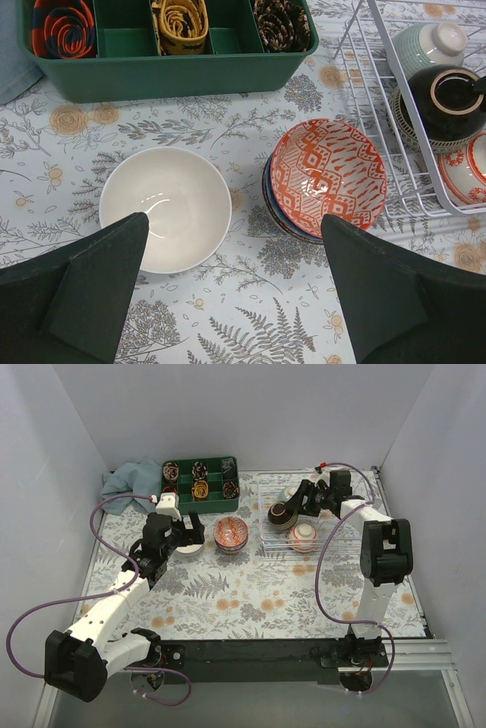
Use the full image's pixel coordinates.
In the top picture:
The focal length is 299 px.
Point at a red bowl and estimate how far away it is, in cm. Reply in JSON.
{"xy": [327, 177], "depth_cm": 32.7}
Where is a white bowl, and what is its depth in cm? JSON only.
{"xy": [164, 208], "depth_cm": 32.1}
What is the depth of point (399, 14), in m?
0.517
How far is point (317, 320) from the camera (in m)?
0.329
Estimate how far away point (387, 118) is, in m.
0.436
